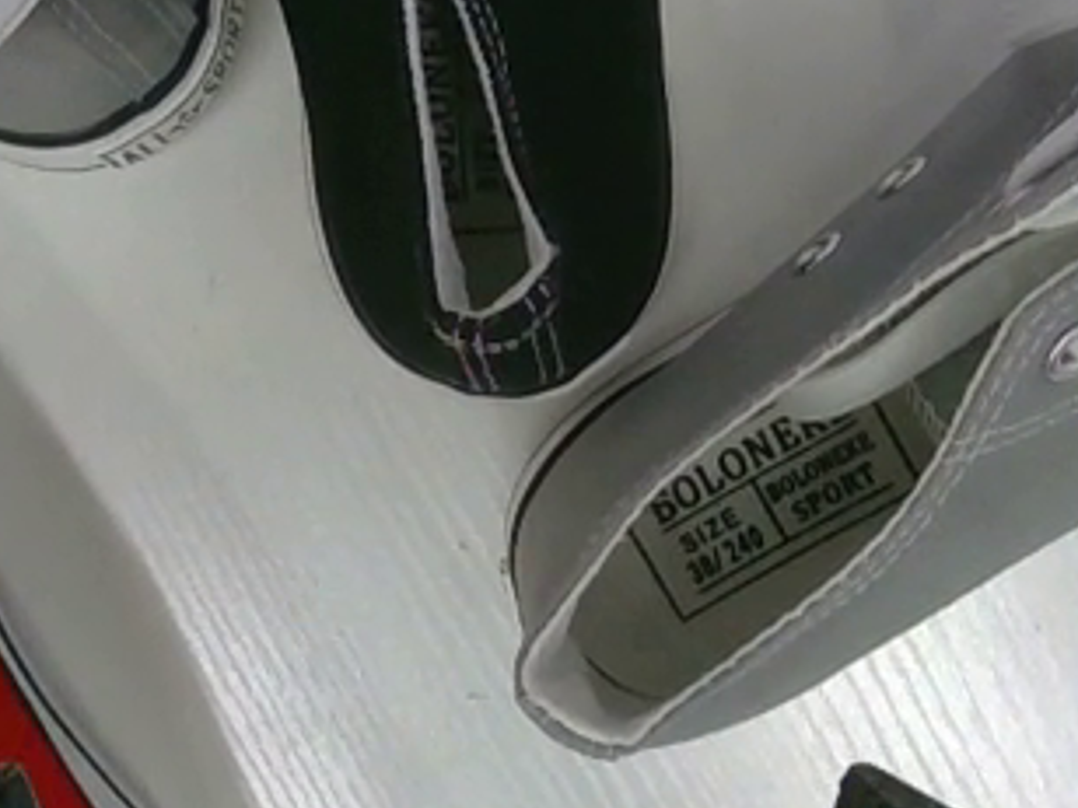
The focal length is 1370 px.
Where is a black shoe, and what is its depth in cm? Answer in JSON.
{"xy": [470, 8], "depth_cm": 20.4}
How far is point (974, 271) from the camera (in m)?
0.203
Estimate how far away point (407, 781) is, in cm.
28.8
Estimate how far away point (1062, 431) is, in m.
0.205
